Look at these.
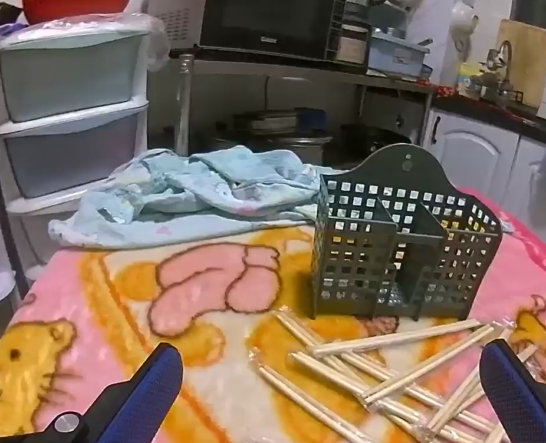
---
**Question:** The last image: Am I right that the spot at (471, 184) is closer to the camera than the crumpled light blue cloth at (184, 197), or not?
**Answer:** no

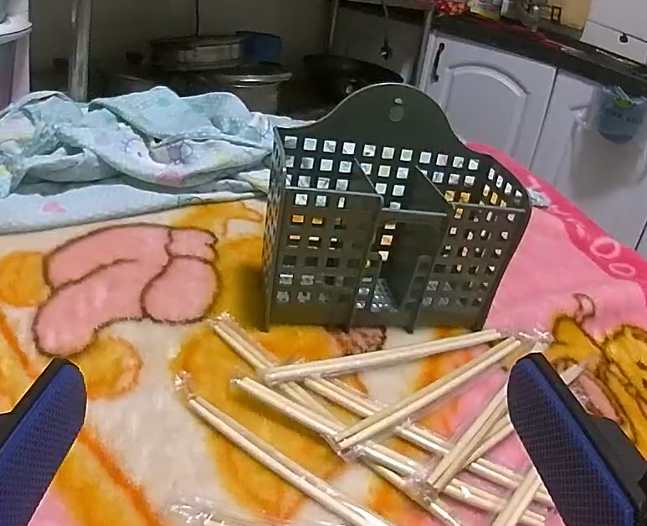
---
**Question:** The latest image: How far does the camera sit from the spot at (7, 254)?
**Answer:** 14.2in

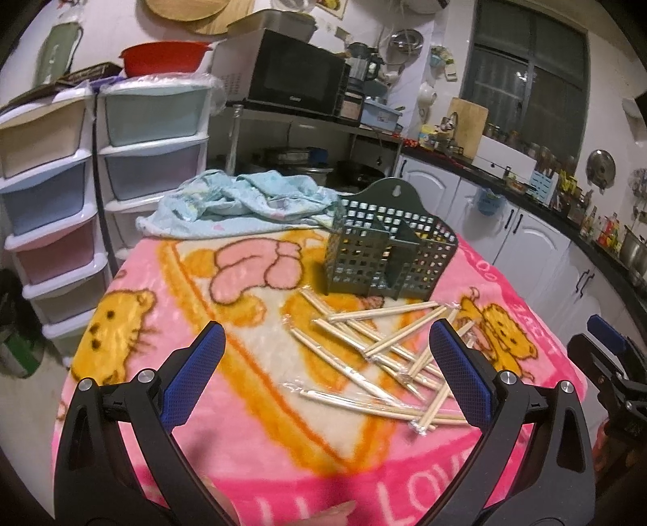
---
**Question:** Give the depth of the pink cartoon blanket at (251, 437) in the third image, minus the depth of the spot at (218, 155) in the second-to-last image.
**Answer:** -13.4in

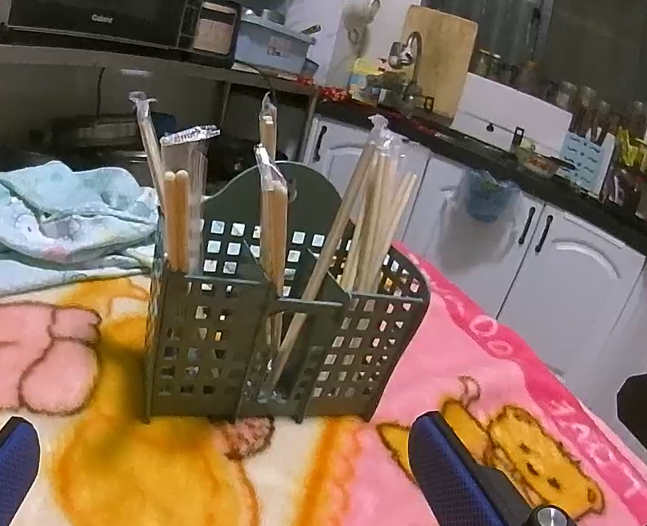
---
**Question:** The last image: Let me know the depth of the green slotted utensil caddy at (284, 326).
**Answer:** 11.4in

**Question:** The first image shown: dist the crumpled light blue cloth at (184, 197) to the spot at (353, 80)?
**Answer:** 31.0in

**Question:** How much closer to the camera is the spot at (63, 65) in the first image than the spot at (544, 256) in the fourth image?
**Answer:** 32.2in

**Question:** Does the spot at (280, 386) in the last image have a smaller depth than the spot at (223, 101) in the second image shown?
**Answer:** yes

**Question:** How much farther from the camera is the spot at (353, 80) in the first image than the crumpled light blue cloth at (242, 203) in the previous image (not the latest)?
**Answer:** 23.3in

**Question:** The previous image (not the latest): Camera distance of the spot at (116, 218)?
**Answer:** 21.0in

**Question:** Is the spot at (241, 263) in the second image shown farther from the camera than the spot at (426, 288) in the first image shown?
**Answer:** yes

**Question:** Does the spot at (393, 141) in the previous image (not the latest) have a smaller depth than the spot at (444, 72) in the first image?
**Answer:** yes

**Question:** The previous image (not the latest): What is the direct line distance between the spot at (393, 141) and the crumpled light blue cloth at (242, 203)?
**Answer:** 52.0in

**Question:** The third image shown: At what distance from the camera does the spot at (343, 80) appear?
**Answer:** 32.1in

